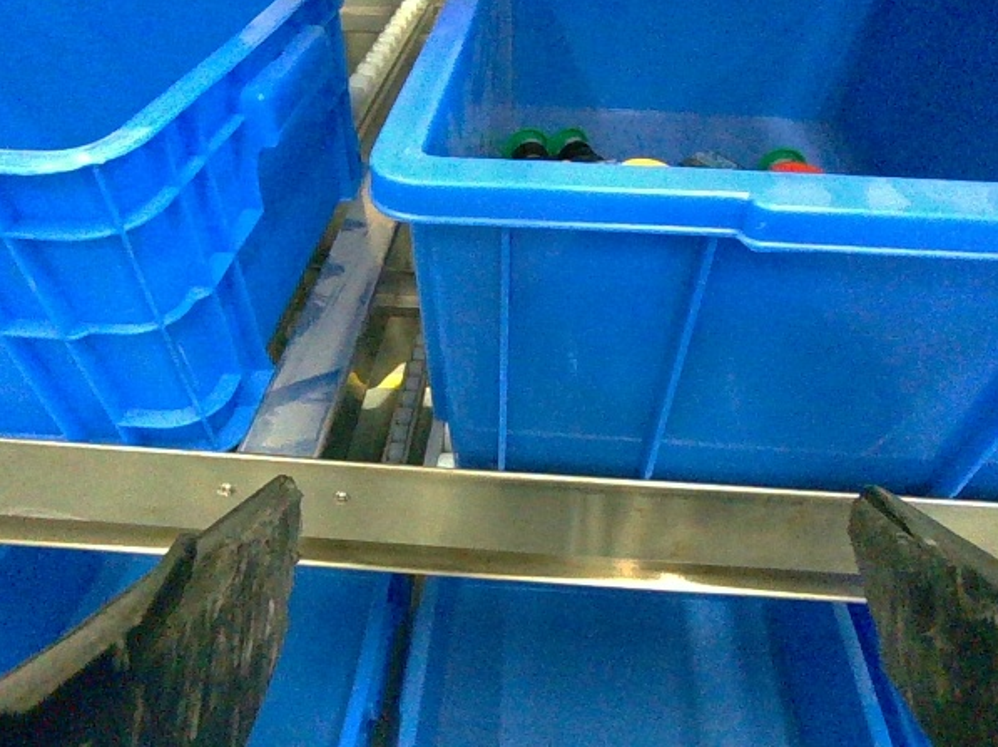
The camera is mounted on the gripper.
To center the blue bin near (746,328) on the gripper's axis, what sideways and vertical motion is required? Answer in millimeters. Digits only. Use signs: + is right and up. 77, -40
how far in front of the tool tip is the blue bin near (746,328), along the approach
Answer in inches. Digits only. 5.2
